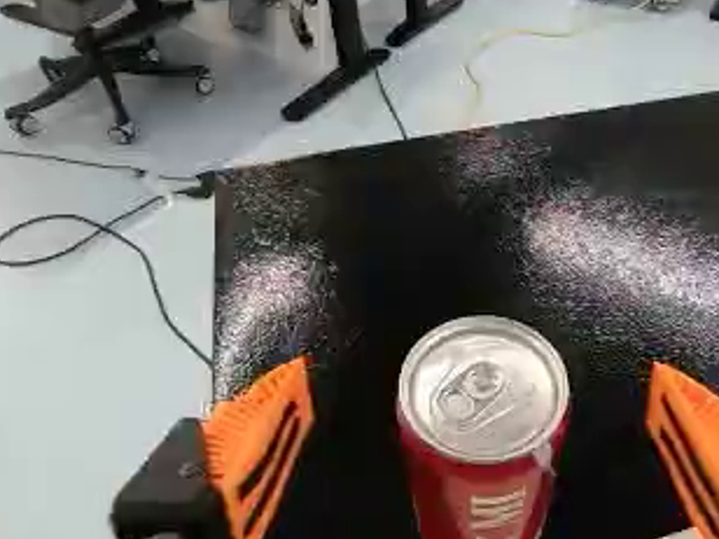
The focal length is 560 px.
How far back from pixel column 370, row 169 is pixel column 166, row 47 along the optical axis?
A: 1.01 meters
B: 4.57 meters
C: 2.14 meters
C
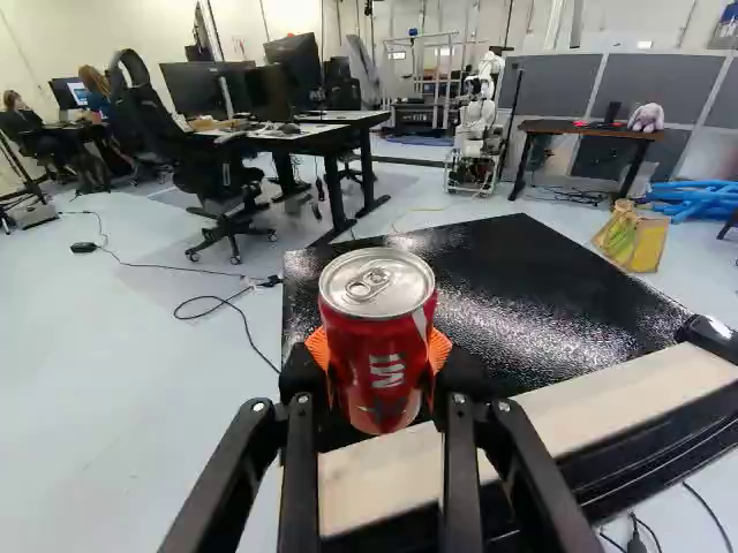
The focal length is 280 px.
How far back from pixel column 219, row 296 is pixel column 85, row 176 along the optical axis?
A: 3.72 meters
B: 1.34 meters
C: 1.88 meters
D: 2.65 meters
C
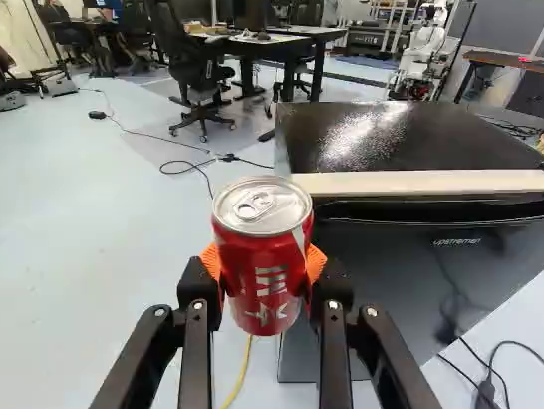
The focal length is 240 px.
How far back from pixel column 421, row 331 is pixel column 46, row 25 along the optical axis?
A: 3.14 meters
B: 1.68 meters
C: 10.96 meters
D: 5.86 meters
A
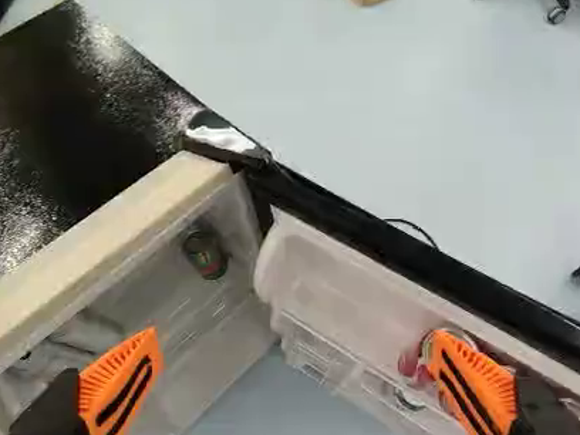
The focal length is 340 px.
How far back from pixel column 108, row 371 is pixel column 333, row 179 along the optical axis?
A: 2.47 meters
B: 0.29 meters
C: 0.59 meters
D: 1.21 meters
D
